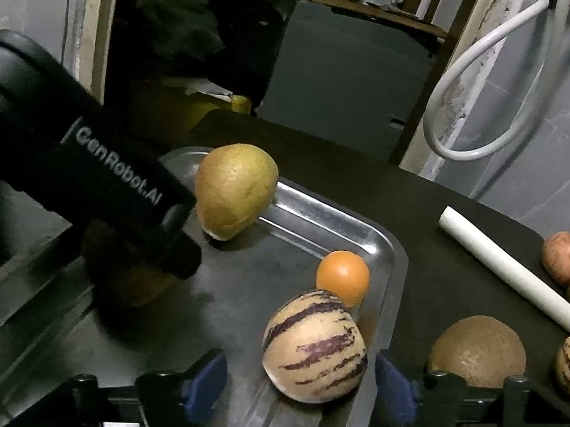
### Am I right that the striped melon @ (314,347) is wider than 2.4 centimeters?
yes

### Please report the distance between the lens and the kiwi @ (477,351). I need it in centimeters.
18.5 centimeters

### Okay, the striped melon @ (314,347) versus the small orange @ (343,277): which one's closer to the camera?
the striped melon

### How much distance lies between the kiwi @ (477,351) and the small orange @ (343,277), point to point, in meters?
0.088 meters

